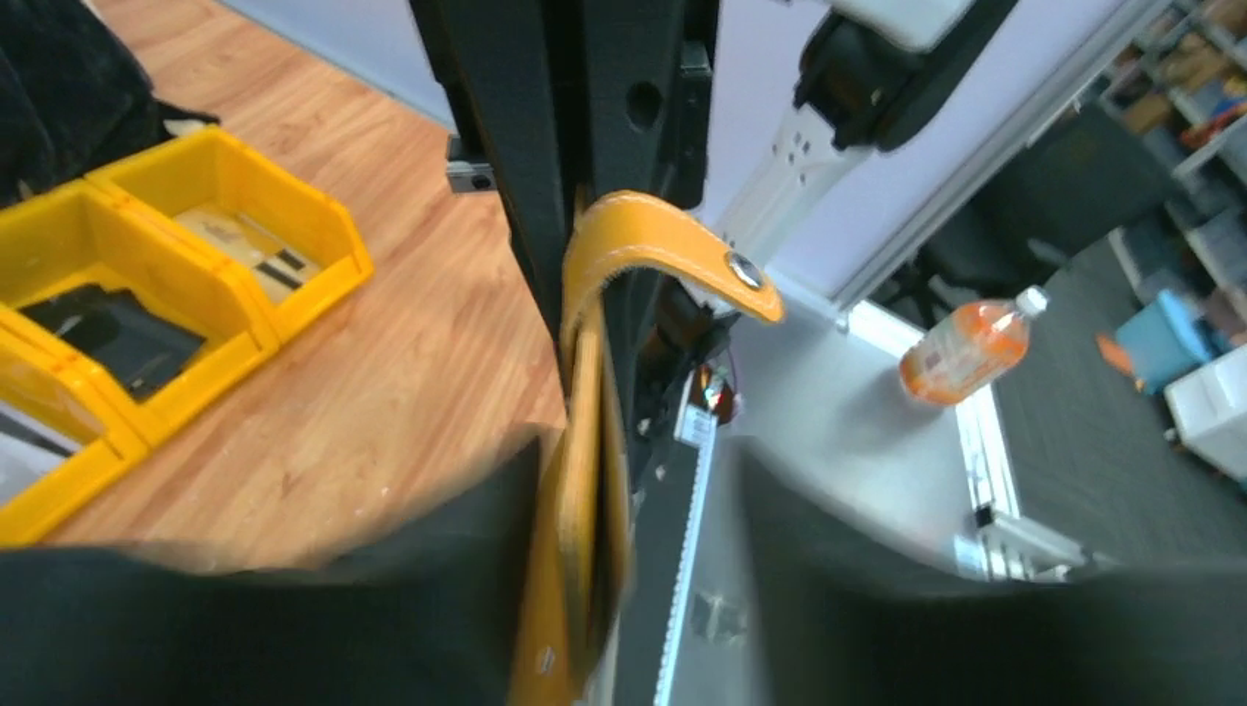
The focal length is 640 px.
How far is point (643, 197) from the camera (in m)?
0.122
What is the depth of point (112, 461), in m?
0.416
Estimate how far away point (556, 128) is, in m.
0.132
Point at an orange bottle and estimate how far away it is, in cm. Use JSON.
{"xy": [972, 349], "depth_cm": 82.0}
